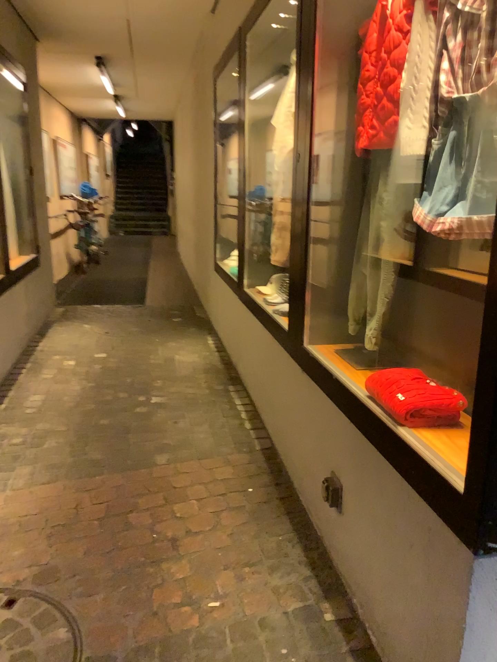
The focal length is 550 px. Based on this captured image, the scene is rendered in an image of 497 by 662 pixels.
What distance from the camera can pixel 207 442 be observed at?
280cm

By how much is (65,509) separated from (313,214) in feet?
4.97

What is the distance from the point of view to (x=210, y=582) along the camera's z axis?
5.94ft

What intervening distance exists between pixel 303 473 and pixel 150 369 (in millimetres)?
1939

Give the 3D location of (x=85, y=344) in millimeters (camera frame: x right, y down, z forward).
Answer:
(-1291, 161, 4379)

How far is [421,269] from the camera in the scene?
1736 millimetres

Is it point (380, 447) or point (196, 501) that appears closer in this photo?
point (380, 447)

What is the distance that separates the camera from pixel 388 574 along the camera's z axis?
4.69 ft

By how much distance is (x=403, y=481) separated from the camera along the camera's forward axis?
1318 millimetres

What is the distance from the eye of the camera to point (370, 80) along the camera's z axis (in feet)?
5.55

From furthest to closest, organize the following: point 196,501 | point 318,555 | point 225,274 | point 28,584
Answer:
point 225,274
point 196,501
point 318,555
point 28,584

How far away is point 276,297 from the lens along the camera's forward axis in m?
2.49

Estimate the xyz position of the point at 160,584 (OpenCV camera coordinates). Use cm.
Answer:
(-28, 85, 180)

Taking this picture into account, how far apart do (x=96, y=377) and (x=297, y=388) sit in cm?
189

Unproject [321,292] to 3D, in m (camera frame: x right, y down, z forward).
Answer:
(0.29, -0.12, 2.16)

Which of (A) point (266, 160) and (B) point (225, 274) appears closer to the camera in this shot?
(A) point (266, 160)

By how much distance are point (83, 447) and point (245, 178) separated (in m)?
1.87

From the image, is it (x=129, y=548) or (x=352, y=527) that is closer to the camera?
(x=352, y=527)

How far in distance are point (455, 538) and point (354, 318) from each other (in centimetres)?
97

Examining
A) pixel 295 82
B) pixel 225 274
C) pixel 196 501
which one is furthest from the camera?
pixel 225 274

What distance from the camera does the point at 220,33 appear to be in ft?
13.8

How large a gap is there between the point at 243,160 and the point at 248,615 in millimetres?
2637

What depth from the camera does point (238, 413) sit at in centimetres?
315
